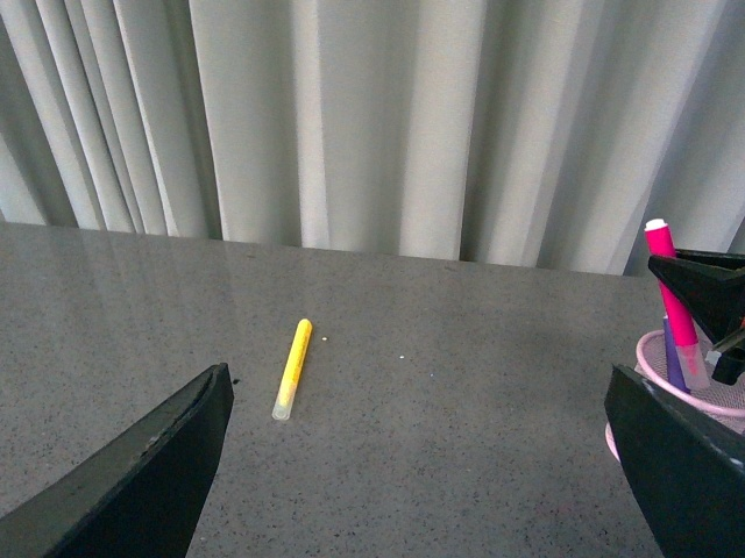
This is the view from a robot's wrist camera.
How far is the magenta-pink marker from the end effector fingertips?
28.4 cm.
